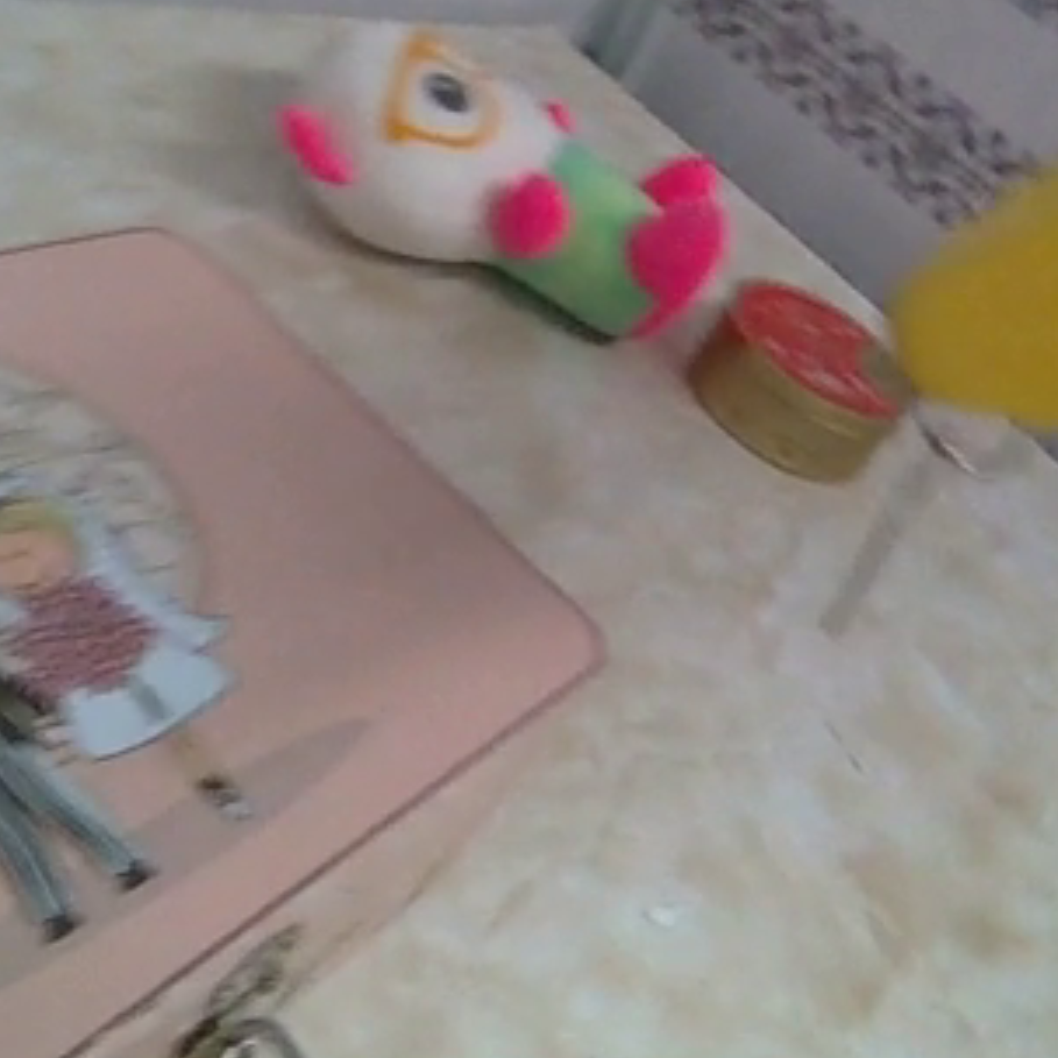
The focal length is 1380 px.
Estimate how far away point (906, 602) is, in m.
0.567
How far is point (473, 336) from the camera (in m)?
0.576
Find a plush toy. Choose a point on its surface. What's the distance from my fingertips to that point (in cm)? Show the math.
Where the fingertips would meet: at (592, 834), depth ≈ 9.4 cm
Plush toy: at (431, 155), depth ≈ 54.6 cm
Ahead = object depth - fingertip depth = 54.6 - 9.4 = 45.2 cm
Right of the fingertips ≈ -6.0 cm
Down from the fingertips ≈ -10.4 cm
Straight-line distance = √(ahead² + right² + down²) = √(45.2² + (-6.0)² + (-10.4)²) = 46.8 cm
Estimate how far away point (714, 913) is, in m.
0.393
